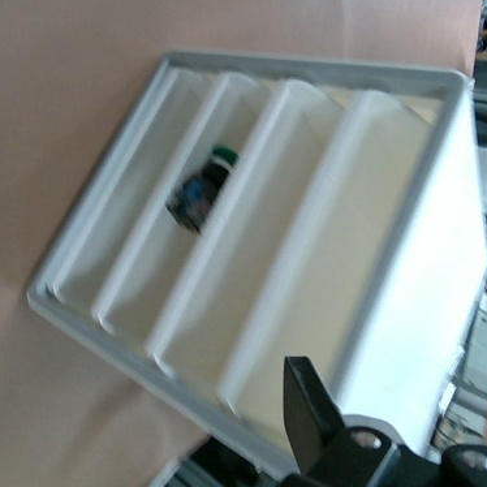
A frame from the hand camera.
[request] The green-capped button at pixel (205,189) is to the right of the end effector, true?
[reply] yes
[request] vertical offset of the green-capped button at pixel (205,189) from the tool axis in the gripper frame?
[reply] up: 2.9 centimeters
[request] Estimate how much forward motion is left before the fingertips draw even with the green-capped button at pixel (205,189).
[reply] around 28.8 centimeters
